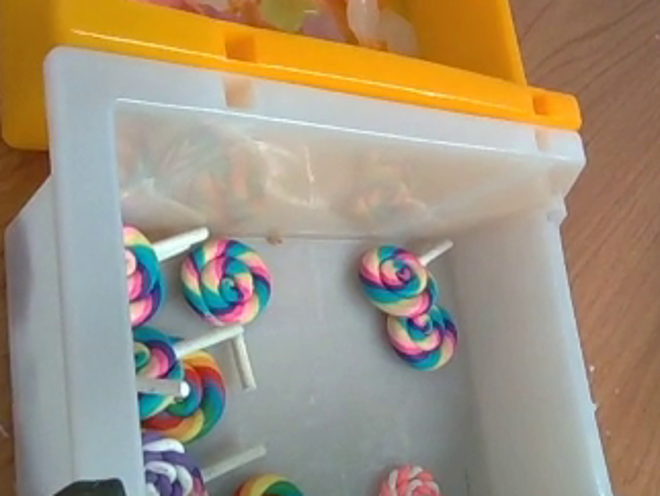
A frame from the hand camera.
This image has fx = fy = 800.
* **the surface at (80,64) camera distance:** 14.3cm.
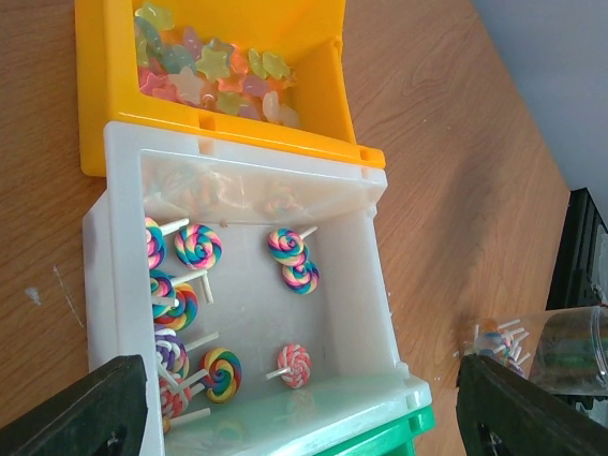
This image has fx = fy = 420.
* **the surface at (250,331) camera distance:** 23.3cm.
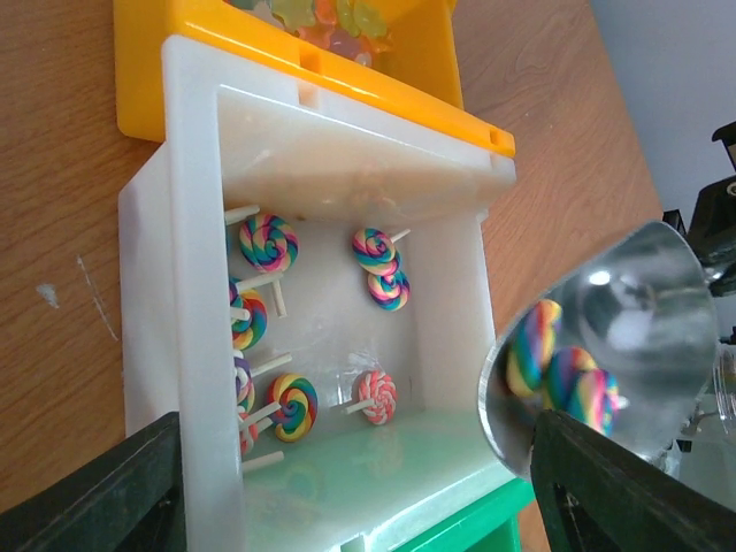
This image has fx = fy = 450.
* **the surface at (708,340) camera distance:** 15.3cm.
